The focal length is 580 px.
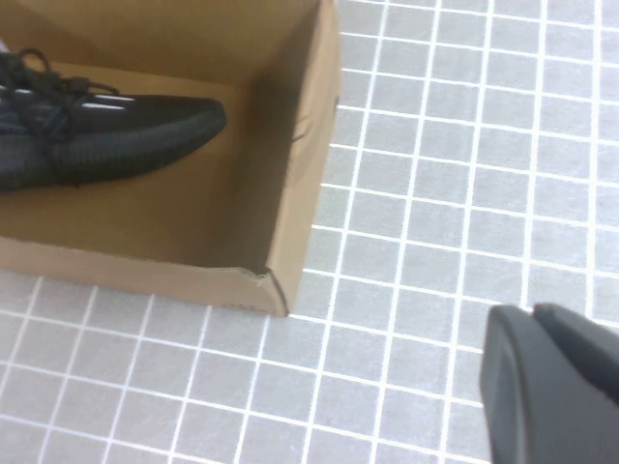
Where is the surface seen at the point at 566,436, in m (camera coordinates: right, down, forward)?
(0.031, 0.024, 0.070)

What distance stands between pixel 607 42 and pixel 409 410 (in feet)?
1.242

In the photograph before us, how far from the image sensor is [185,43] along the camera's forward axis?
49.2 cm

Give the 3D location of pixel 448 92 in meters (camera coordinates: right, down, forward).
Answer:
(0.131, -0.132, 0.525)

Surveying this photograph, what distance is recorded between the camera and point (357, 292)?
0.465m

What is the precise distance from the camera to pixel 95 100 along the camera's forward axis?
0.462 meters

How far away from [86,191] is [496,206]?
35.0cm

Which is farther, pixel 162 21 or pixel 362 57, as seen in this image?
pixel 362 57

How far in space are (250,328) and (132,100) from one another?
20.4 cm

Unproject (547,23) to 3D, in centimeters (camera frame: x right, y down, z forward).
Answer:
(22.8, -20.0, 54.3)

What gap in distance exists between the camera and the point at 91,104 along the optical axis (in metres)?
0.461

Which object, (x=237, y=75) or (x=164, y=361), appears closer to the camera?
(x=164, y=361)

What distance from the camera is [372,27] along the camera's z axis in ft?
1.820

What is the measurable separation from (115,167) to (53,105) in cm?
6.5

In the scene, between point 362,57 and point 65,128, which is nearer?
point 65,128

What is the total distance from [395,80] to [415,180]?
0.334 ft

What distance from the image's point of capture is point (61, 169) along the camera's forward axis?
18.39 inches

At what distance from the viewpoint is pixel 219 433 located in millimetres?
434

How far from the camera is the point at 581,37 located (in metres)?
0.536

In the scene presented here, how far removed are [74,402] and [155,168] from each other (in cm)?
19.9

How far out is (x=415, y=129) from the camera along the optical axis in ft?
1.685
